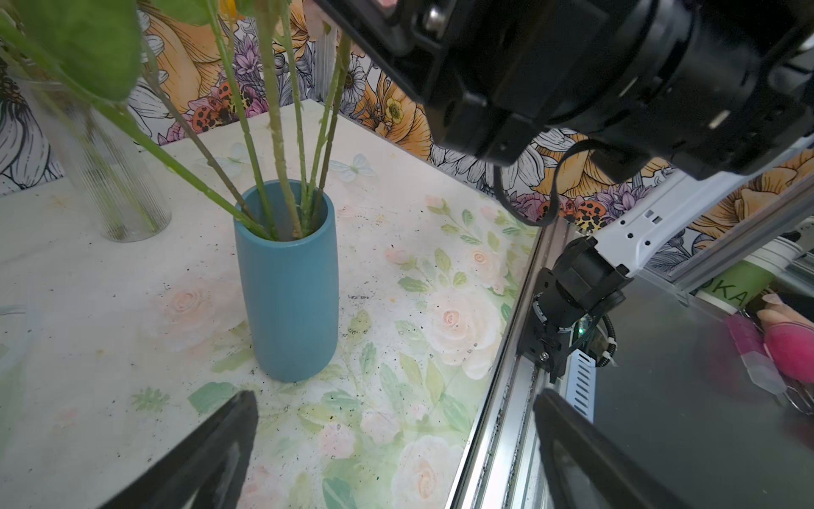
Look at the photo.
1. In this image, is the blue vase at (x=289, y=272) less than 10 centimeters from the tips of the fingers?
No
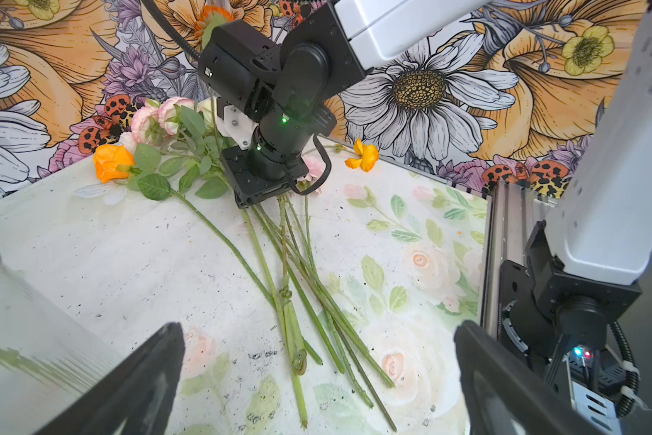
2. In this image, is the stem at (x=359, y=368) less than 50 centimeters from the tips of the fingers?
Yes
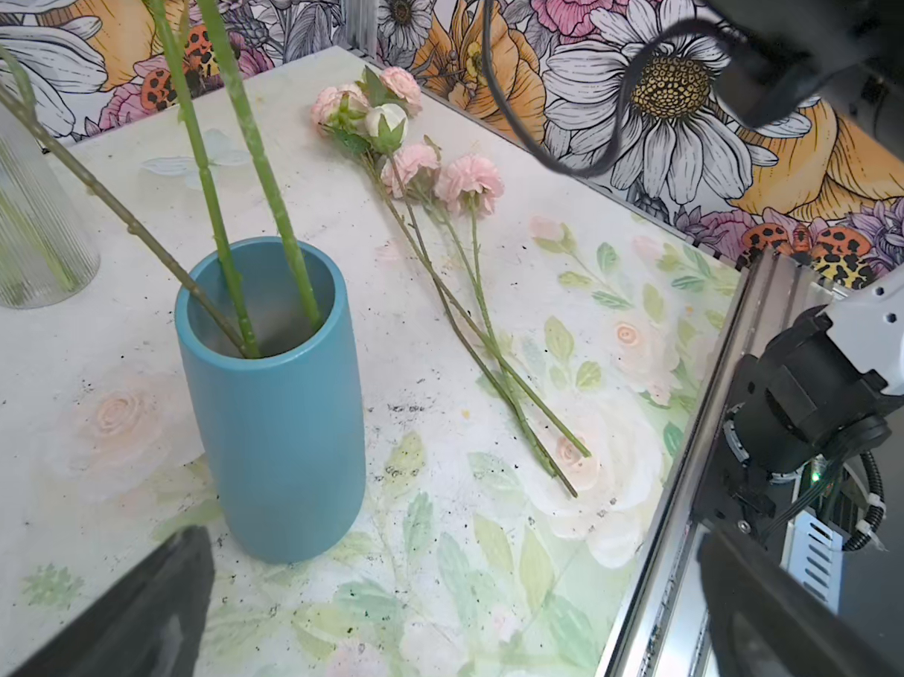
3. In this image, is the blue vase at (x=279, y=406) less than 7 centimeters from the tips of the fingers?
No
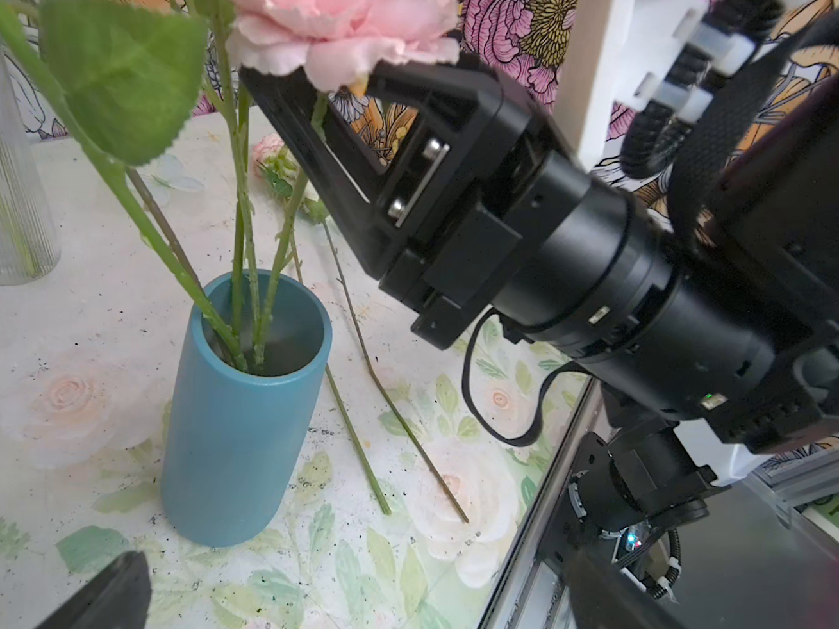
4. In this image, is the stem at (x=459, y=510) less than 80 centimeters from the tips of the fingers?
Yes
